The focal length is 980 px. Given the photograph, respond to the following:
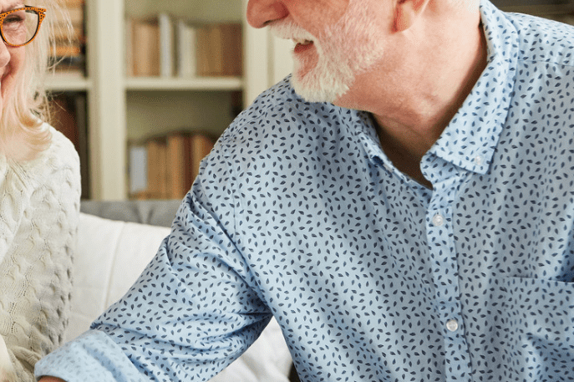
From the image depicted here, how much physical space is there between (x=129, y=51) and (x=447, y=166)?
213 cm

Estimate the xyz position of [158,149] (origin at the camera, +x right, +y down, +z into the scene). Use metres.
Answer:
(-0.41, -0.13, 3.13)

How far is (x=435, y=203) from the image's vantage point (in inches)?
42.9

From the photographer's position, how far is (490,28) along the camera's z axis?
1126 millimetres

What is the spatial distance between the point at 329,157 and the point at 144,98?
202 centimetres

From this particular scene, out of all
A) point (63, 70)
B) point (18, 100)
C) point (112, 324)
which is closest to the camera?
point (112, 324)

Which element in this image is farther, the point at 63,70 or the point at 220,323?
the point at 63,70

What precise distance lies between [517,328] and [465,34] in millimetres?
324

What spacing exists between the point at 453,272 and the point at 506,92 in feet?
0.67

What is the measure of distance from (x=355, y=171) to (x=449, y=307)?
19cm

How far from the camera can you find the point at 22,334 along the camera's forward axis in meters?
1.20

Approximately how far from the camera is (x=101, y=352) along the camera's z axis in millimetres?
983

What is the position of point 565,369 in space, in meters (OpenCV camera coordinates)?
(0.29, 0.19, 1.07)

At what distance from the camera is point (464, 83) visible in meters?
1.14

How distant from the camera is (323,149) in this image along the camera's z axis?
1177mm

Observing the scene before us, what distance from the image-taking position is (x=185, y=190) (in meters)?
3.17

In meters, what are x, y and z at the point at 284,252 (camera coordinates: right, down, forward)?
(0.00, 0.07, 1.14)

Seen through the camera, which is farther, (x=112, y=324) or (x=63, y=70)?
(x=63, y=70)

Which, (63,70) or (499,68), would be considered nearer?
(499,68)

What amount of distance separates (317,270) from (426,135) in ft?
0.64

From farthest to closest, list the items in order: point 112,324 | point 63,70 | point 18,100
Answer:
point 63,70 > point 18,100 > point 112,324

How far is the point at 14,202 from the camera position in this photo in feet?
4.01

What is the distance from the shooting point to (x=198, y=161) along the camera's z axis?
10.5ft
